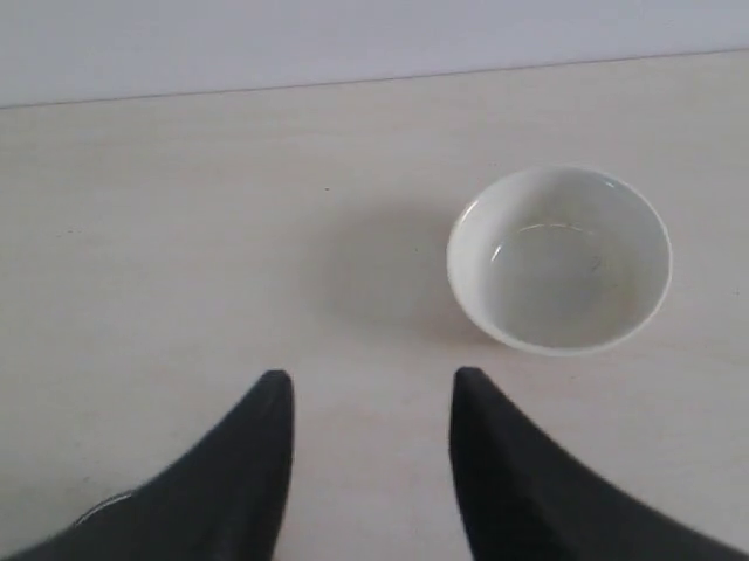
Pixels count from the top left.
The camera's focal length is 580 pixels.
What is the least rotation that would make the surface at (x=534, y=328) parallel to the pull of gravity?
About 89 deg
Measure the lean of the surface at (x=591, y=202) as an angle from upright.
About 27 deg
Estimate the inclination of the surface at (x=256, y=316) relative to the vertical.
About 90 deg
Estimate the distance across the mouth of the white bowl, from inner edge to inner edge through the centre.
About 5 inches
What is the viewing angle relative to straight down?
About 29 deg
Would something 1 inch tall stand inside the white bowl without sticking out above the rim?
Yes
